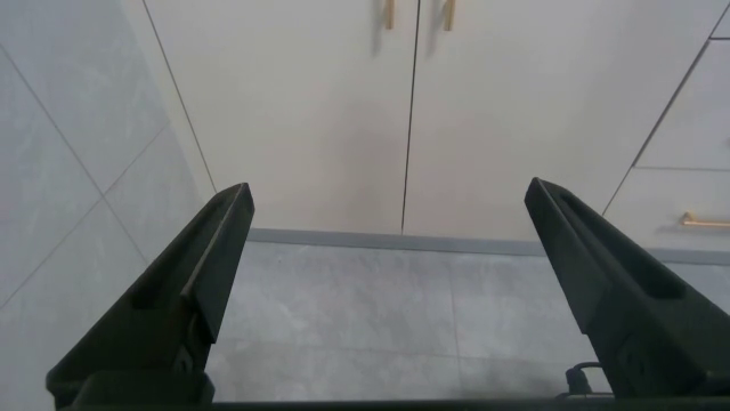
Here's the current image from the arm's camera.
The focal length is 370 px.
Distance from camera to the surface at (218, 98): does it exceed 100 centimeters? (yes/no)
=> no
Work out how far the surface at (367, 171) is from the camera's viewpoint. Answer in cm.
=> 74.1 centimeters.
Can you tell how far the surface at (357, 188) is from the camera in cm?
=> The depth is 77.9 centimeters.
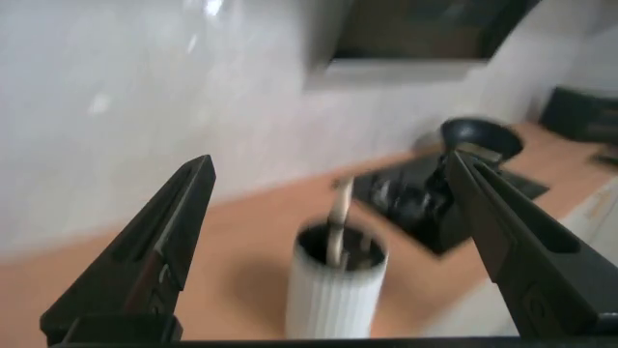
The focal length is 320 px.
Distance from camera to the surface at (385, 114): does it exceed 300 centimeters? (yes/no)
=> no
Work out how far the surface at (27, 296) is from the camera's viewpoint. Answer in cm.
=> 54.0 centimeters.
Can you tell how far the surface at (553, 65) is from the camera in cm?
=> The depth is 186.2 centimeters.
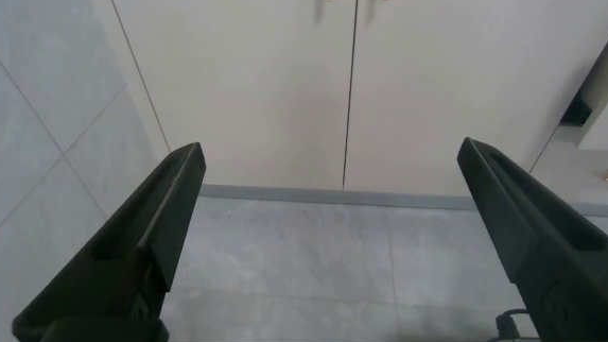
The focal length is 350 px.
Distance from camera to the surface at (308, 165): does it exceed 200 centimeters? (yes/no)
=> no
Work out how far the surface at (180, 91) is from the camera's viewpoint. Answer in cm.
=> 69.6 centimeters.
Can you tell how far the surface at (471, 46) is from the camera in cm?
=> The depth is 56.9 centimeters.
